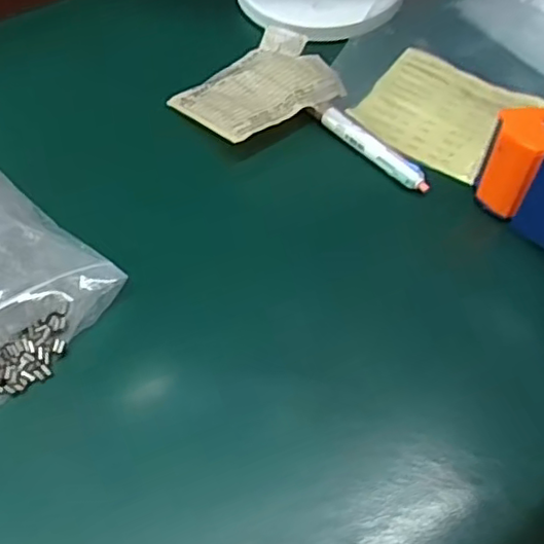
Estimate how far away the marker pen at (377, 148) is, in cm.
44.5
